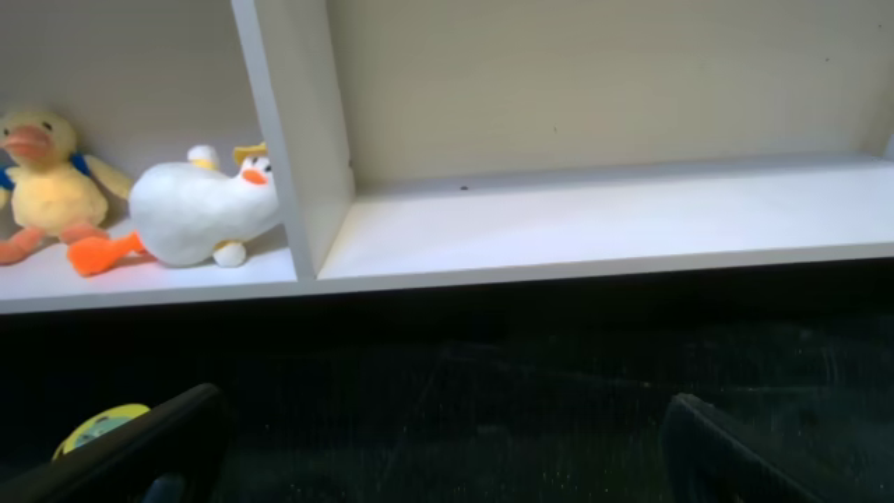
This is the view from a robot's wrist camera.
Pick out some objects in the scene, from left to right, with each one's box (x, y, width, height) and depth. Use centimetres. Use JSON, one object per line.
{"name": "yellow duck plush toy", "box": [0, 112, 133, 153], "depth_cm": 38.7}
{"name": "white duck plush toy", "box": [68, 144, 211, 133], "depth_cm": 32.4}

